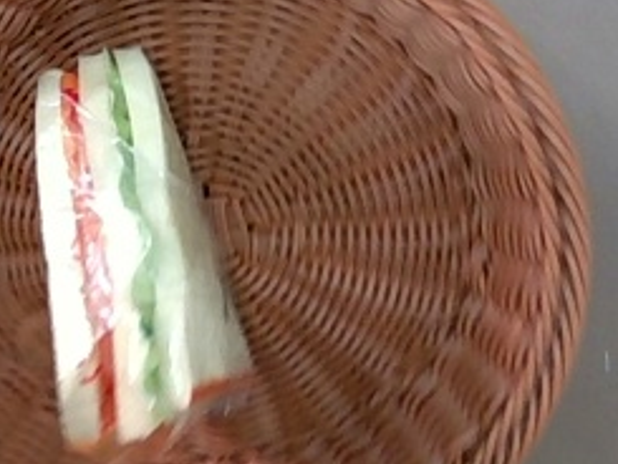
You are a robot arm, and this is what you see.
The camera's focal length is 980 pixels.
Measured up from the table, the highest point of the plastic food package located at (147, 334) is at 127 mm.
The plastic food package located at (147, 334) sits 327 mm from the camera.
